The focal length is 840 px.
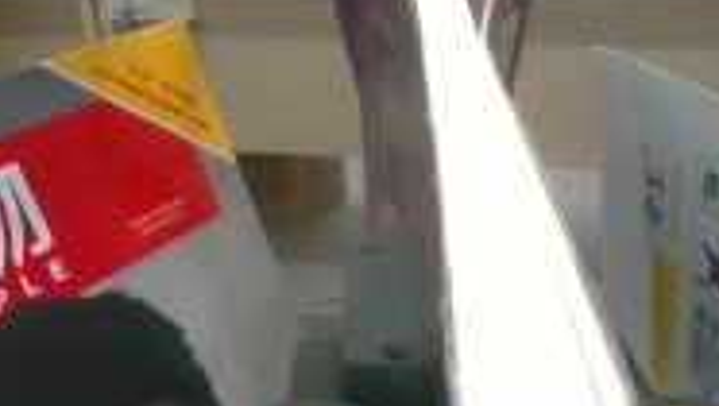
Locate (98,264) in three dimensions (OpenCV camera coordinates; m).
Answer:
(-0.077, 0.018, 0.249)

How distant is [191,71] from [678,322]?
0.549 feet

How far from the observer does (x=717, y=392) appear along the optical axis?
0.20 meters

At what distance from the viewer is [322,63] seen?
1.51 metres

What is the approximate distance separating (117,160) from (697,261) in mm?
167

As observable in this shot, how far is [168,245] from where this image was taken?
265 mm

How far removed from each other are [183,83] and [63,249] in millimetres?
67

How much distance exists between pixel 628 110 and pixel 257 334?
0.14 meters

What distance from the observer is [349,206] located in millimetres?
2091

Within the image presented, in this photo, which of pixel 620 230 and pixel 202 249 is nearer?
pixel 620 230

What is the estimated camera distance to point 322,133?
5.194ft

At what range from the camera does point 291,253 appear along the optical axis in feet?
6.25

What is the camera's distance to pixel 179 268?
26.7 centimetres

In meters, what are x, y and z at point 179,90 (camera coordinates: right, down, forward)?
(-0.058, -0.036, 0.273)

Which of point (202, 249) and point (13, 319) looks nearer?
point (13, 319)

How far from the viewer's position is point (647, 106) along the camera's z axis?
0.20m
